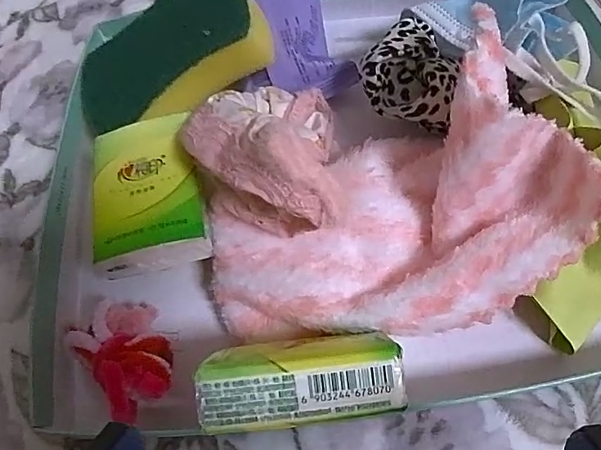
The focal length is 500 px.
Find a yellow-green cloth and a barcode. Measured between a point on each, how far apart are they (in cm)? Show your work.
Yellow-green cloth: pixel (586, 275), depth: about 18.9 cm
Barcode: pixel (353, 380), depth: about 14.8 cm
Difference in the image plane: about 10.0 cm
Depth difference = 18.9 - 14.8 = 4.1 cm
Distance = sqrt(difference in the image plane^2 + depth difference^2) = sqrt(10.0^2 + 4.1^2) = 10.8 cm
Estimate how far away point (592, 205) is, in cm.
16.6
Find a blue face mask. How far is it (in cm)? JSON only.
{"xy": [537, 27], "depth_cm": 18.7}
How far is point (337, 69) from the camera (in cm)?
23.4
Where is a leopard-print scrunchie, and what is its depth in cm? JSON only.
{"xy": [411, 76], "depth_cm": 21.5}
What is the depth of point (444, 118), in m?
0.209
